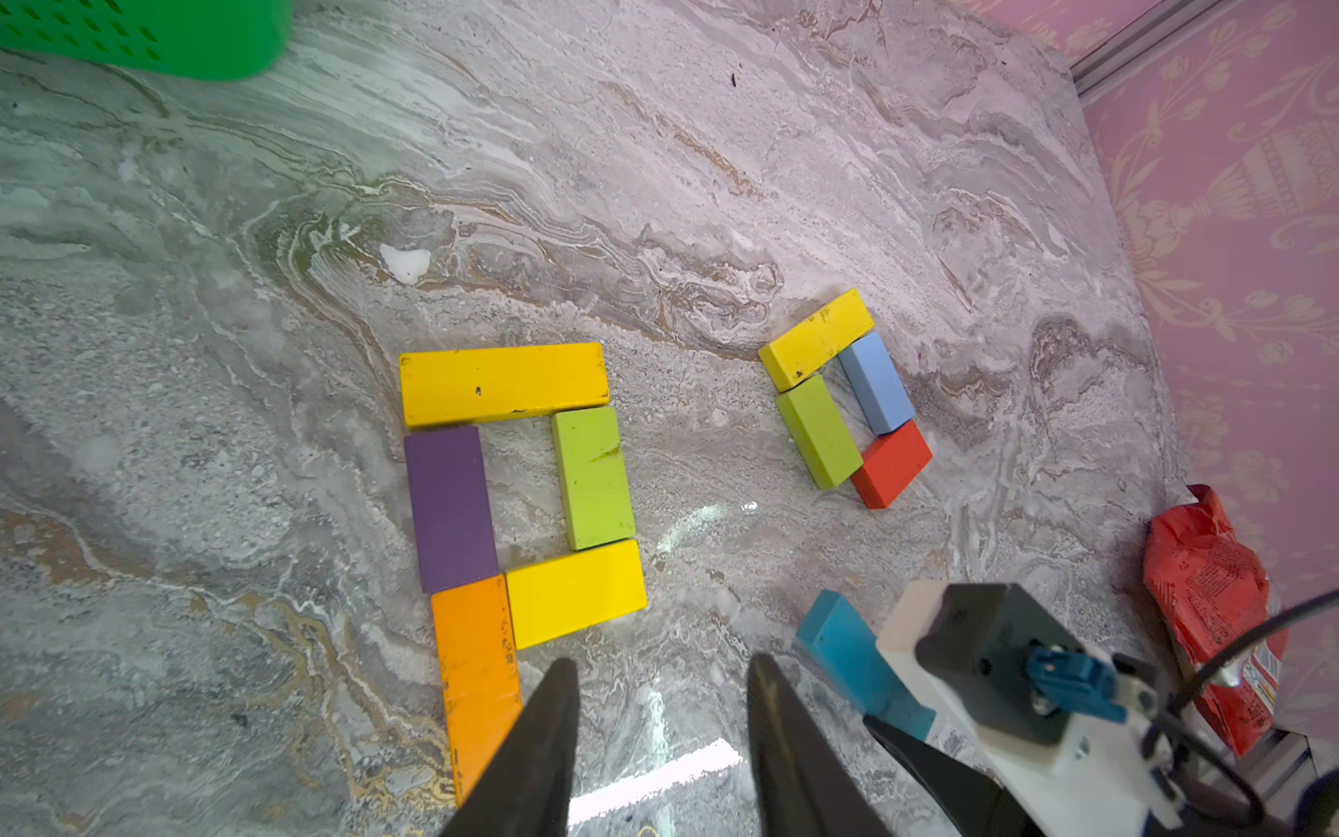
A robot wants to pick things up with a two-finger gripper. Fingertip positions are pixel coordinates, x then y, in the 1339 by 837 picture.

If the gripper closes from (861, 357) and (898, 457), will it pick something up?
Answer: No

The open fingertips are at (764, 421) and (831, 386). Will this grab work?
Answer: Yes

